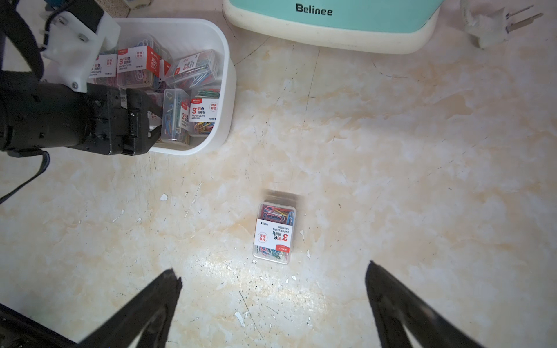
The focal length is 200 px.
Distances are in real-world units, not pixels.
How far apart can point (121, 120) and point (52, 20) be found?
0.295 feet

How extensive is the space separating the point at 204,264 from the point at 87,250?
0.711ft

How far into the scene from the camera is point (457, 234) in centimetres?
24.3

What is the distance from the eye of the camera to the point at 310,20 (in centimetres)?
24.5

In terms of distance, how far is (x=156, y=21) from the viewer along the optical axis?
0.856ft

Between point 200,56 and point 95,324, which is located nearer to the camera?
point 200,56

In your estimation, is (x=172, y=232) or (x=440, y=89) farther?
(x=172, y=232)

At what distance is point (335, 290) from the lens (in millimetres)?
263

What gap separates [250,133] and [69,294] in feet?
1.335

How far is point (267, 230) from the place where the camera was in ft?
0.843

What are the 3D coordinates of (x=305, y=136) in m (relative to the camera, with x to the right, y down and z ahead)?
(0.048, -0.042, 0.282)

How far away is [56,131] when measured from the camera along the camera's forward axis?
0.173 metres

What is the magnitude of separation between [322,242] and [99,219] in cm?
37.0

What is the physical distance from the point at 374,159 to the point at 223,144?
0.718ft

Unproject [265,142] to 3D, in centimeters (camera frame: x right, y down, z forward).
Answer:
(-1.0, -3.6, 29.2)

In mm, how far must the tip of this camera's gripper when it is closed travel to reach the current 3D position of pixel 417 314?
57

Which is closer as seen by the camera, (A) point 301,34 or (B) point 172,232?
(A) point 301,34

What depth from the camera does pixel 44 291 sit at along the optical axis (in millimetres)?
345

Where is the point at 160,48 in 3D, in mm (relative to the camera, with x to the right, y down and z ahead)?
(-170, -170, 296)

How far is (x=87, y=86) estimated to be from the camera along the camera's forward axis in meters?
0.193

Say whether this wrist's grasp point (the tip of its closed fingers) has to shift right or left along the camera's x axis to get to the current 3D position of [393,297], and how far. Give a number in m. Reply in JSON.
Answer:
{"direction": "right", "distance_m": 0.047}

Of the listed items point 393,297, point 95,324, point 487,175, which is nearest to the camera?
point 393,297

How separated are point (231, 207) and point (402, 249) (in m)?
0.238

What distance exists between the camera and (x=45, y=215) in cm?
35.4

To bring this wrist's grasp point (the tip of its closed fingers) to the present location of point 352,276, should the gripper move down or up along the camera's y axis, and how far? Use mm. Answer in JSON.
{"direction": "down", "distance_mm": 84}

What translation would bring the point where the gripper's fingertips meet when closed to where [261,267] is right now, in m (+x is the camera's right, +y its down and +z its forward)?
(-0.016, 0.084, 0.186)

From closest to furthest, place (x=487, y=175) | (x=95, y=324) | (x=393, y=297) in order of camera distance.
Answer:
(x=393, y=297)
(x=487, y=175)
(x=95, y=324)
